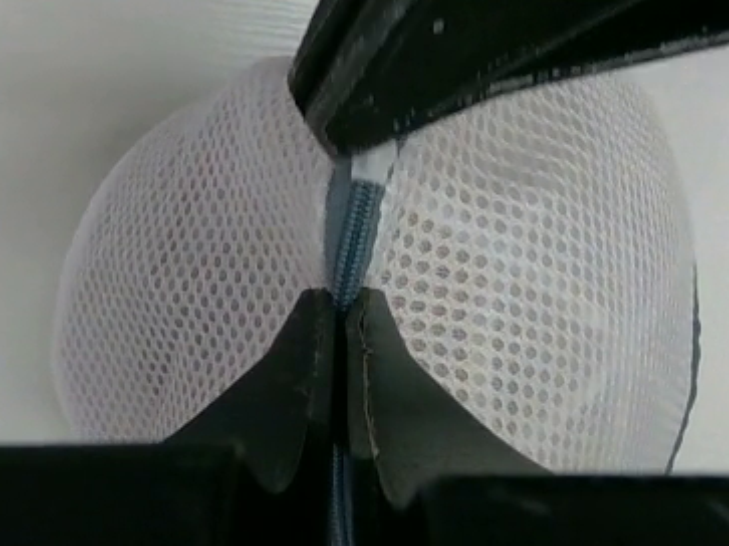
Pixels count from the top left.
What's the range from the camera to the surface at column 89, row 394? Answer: 20.7 cm
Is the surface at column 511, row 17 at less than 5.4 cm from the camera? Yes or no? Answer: no
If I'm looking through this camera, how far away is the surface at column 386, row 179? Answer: 15.7 cm
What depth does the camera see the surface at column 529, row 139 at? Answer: 17.7 cm
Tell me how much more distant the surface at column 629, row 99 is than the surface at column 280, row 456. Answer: 12.0 cm
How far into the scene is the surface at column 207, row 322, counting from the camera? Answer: 17.9 cm
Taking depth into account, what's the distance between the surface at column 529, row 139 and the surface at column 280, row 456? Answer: 12.1 cm
